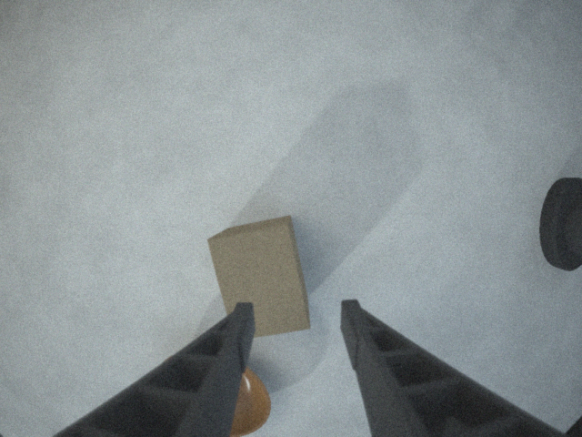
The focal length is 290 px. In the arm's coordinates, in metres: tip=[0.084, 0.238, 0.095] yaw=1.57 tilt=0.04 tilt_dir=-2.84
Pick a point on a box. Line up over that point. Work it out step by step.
Box: at (263, 274)
Spot straight below the gripper: (297, 283)
Error right in the picture ≈ -0.018 m
Error up in the picture ≈ 0.005 m
Picture right, in the arm's axes = (cos(yaw), sin(yaw)) = (cos(1.57), sin(1.57)) = (0.001, 1.000)
Picture up, in the arm's axes = (-sin(yaw), cos(yaw)) = (-1.000, 0.001)
Move = error right × picture right + error up × picture up = -0.018 × (0.001, 1.000) + 0.005 × (-1.000, 0.001) = (-0.005, -0.018) m
New position = tip + move = (0.084, 0.238) + (-0.005, -0.018) = (0.079, 0.220) m
Distance to move = √((-0.005)² + (-0.018)²) = 0.019 m
Lined up before the move (within 0.02 m)? 0.019 < 0.02, so yes
